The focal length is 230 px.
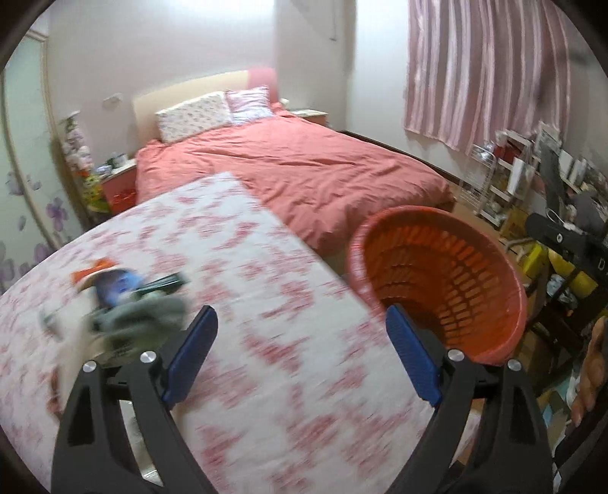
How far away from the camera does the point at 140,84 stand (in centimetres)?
131.4

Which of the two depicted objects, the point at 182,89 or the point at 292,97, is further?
the point at 292,97

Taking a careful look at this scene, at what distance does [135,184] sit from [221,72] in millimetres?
1345

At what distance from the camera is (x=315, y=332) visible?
0.647 ft

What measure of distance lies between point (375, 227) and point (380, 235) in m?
0.03

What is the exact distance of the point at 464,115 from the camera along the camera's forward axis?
149.1 cm

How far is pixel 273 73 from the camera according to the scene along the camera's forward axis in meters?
1.93

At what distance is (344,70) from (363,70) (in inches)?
10.77

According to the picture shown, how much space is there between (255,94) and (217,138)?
2.469ft

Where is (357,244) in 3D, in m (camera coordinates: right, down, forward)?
(0.070, -0.006, 0.294)

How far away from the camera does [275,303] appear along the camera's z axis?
0.22m

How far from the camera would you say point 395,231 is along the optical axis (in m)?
0.37

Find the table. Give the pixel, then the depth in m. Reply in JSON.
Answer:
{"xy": [266, 304], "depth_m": 0.220}

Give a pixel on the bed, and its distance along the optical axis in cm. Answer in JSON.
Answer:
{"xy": [296, 167], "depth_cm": 107.5}

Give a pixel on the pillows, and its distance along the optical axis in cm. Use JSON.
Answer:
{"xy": [213, 114], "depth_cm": 172.4}

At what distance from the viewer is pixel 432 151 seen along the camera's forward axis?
2.09 m

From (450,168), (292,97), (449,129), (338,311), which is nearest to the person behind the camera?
(338,311)

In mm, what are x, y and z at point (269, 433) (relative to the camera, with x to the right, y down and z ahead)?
(-25, 136, 131)

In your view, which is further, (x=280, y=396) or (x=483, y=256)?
(x=483, y=256)

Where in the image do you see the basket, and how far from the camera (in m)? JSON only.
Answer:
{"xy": [441, 281], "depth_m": 0.400}

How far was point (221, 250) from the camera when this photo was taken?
0.28 meters
